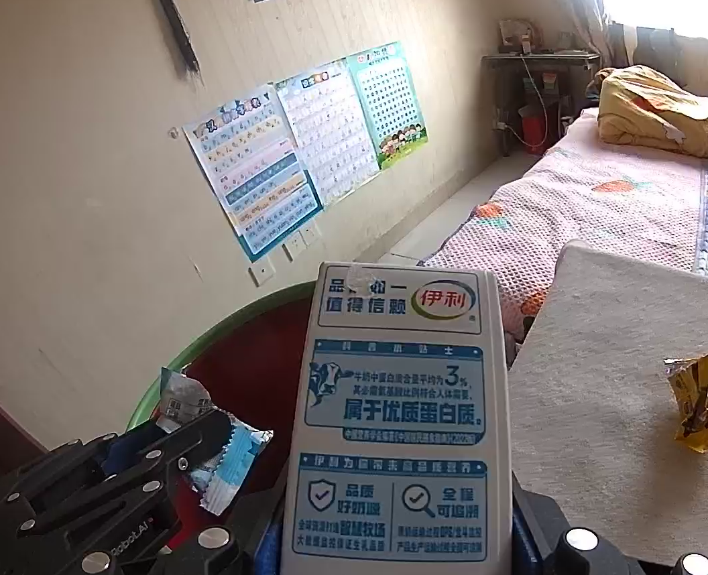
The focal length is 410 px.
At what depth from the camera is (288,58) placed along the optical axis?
4.452 feet

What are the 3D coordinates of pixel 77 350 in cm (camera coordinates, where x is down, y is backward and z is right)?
(14.8, -104.8, -85.9)

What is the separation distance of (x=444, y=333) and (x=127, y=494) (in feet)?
0.374

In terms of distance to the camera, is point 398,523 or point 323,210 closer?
point 398,523

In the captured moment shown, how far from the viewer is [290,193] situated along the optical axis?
1528 millimetres

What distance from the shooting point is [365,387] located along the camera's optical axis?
3.66 inches

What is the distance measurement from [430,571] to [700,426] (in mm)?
204

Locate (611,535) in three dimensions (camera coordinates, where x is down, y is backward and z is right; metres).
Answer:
(0.125, -0.154, 0.135)

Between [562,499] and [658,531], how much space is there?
6.1cm

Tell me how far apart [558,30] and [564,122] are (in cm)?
66.7

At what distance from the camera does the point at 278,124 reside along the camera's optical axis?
1.416m

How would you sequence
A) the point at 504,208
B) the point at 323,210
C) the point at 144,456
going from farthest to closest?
the point at 323,210 → the point at 504,208 → the point at 144,456

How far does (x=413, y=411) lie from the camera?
3.52 inches

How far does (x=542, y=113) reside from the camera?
2290 millimetres

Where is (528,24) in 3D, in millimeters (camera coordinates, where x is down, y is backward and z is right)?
(-1808, -2131, 1058)

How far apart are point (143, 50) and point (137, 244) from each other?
619 mm

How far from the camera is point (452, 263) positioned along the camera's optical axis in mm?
891

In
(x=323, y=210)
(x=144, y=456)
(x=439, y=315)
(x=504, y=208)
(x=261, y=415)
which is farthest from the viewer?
(x=323, y=210)

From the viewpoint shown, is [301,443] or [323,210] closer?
[301,443]

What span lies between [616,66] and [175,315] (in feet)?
8.820

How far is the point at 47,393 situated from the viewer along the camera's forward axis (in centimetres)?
98.1

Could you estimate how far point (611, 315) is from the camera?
0.893 feet
